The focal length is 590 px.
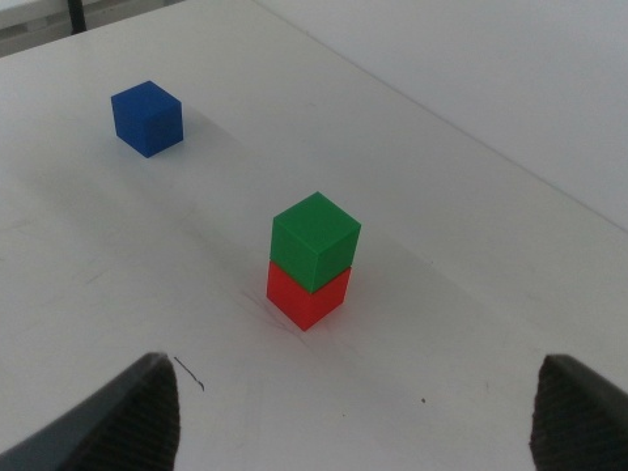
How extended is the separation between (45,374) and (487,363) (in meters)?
0.359

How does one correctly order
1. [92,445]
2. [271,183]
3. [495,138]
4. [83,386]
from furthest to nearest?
[495,138] > [271,183] > [83,386] > [92,445]

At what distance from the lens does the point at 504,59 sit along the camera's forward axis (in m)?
0.661

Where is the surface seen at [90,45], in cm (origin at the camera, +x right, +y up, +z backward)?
(-28.5, 24.4, -76.4)

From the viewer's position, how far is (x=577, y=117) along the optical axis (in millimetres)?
634

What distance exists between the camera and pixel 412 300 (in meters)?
0.549

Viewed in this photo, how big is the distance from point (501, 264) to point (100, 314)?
1.254 feet

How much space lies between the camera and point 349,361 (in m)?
0.495

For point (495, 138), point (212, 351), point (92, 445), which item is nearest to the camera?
point (92, 445)

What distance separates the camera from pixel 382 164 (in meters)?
0.678

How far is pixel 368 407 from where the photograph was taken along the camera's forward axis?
469 mm

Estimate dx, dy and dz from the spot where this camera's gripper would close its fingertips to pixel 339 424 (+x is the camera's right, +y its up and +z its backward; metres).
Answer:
(0.011, -0.113, -0.337)

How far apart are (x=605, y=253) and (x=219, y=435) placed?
443 mm

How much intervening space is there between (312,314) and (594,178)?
14.61 inches

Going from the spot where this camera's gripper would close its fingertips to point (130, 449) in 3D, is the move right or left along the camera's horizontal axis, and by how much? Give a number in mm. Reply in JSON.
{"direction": "left", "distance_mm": 37}

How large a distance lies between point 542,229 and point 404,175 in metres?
0.159

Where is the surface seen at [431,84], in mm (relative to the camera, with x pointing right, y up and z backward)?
(148, 191, -746)

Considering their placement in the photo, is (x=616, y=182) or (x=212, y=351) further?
(x=616, y=182)

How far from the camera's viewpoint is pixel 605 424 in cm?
9.2

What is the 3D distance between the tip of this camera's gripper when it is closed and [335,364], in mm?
381

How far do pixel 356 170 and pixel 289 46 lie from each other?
10.32 inches

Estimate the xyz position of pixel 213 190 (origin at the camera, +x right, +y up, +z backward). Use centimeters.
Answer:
(-10.4, 4.7, -61.3)

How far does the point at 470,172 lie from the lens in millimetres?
689

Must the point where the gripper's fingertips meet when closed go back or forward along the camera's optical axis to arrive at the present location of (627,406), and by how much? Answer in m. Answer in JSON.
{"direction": "back", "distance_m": 0.025}

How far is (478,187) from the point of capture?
0.673m

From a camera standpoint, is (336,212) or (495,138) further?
(495,138)

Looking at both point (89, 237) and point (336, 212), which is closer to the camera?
point (336, 212)
